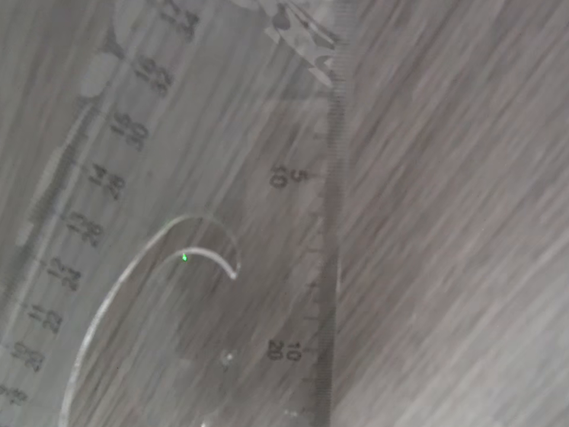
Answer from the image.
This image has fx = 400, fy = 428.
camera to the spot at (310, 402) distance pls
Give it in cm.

~10.5 centimetres.

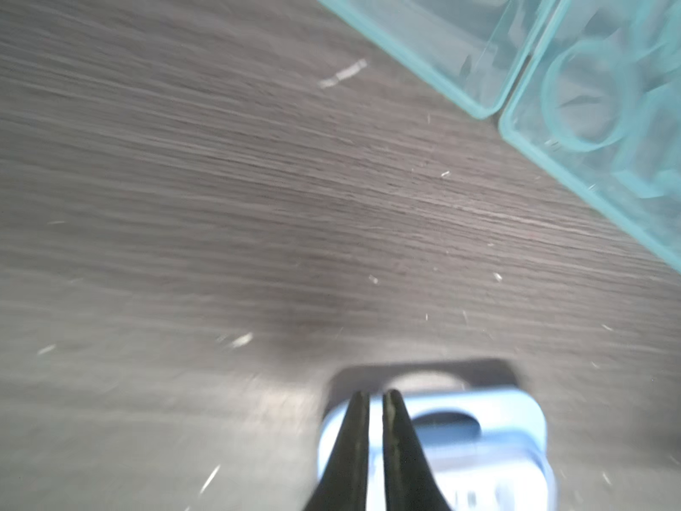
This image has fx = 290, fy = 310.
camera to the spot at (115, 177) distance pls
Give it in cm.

~11.8 centimetres.

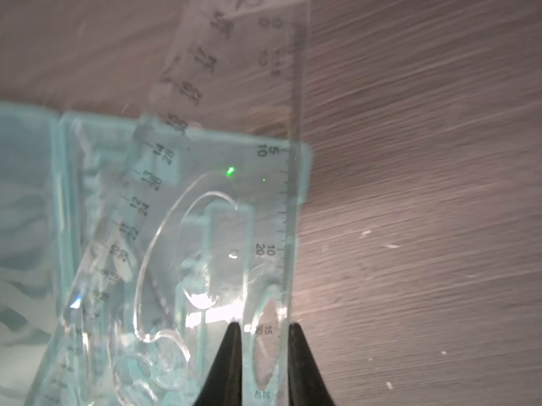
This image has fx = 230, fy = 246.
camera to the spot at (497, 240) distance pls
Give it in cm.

~13.2 centimetres.

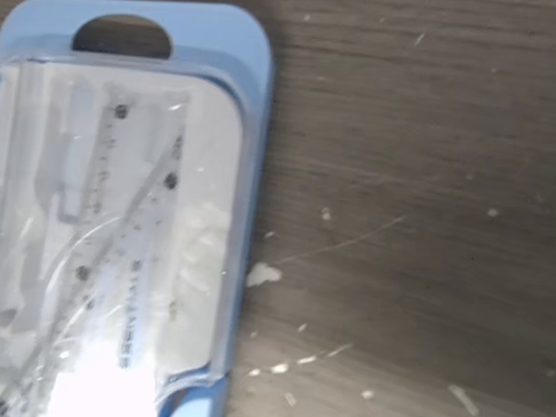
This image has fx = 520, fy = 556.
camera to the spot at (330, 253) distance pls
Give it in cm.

~17.1 centimetres.

